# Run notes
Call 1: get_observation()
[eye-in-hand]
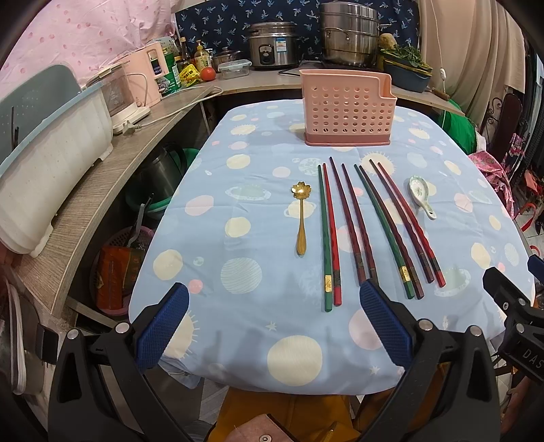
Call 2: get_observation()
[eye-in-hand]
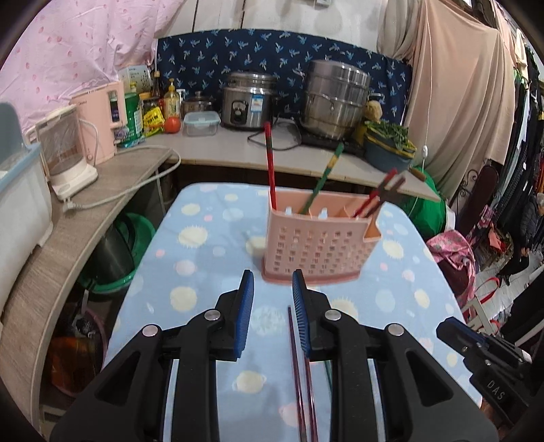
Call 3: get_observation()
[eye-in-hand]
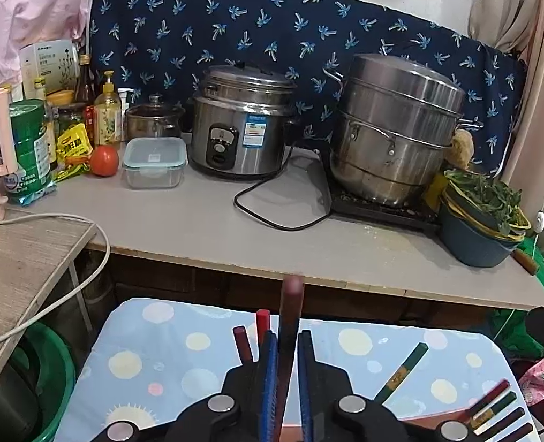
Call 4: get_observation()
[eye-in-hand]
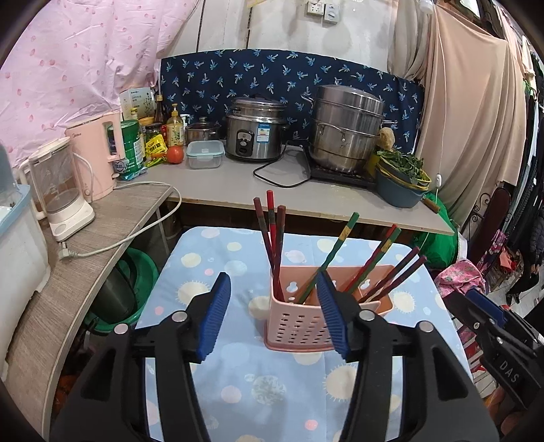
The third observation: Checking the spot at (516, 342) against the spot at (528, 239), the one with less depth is the spot at (516, 342).
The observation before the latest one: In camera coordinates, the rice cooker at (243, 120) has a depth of 71.1 cm.
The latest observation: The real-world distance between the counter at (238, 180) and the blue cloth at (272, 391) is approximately 61.5 cm.
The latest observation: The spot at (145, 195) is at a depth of 51.2 cm.
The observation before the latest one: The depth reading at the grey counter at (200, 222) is 62.0 cm.
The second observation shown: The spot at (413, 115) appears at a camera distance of 86.2 cm.
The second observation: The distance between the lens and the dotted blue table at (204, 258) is 36.7 cm.
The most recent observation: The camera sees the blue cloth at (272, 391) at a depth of 23.5 cm.
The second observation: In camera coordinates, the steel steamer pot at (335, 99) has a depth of 65.8 cm.
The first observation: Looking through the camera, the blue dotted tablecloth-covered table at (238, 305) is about 20.8 cm away.
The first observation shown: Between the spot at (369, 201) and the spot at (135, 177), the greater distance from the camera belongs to the spot at (135, 177).
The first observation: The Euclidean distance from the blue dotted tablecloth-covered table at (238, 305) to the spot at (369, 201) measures 22.6 cm.
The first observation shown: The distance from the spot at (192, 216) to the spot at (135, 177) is 43.0 cm.
